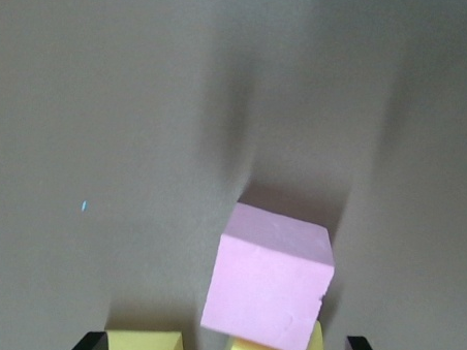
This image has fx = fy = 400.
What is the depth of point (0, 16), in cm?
25.2
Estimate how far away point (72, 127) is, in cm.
26.8
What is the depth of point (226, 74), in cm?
24.8
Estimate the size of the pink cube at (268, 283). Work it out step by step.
Physical span: about 8.0 cm
Opposite edges: (251, 341), (288, 217)
Span in pixels = sqrt((288 - 251)^2 + (341 - 217)^2) = 129 px
